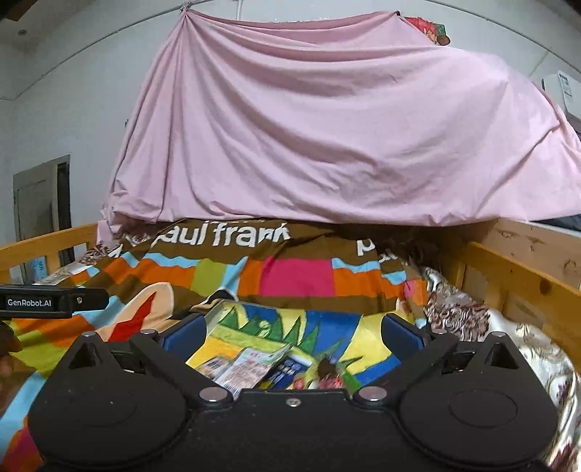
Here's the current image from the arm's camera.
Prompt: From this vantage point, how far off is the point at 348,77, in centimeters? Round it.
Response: It's about 57 centimeters away.

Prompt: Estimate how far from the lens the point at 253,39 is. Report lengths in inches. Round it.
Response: Close to 27 inches.

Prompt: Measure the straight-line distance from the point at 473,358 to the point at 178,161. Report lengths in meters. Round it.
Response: That's roughly 0.93 meters.

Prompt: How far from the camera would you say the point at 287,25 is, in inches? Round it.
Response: Roughly 30 inches from the viewpoint.

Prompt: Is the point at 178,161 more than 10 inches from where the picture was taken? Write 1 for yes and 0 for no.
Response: 1

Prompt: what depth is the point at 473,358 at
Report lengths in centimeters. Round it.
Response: I'd estimate 6 centimeters.

